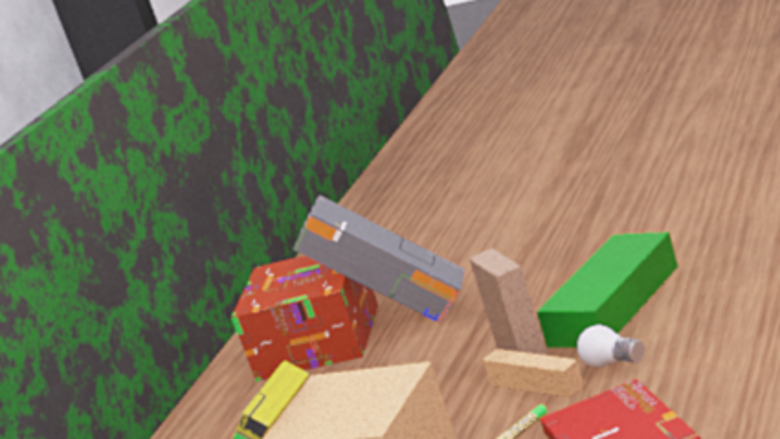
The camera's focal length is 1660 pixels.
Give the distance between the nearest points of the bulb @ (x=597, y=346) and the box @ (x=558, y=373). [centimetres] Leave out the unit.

1.6

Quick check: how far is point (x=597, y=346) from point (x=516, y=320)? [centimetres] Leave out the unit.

6.5

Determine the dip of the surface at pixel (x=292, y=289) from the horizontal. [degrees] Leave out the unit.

0

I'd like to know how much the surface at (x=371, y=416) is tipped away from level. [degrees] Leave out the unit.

0

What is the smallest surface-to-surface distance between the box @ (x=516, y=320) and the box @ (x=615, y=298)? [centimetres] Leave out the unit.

0.9

